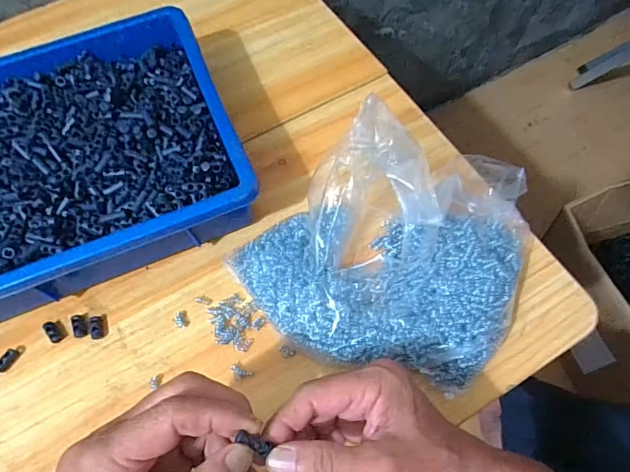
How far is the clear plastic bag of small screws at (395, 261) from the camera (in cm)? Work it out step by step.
Endpoints: (238, 248), (483, 369)
Actual size: about 21.4 cm
Size in the image = sqrt((483 - 238)^2 + (369 - 248)^2) = 273 px
Focal length: about 440 px
Distance from the camera = focal length * actual size / size in the image = 440 * 21.4 / 273 = 34.5 cm
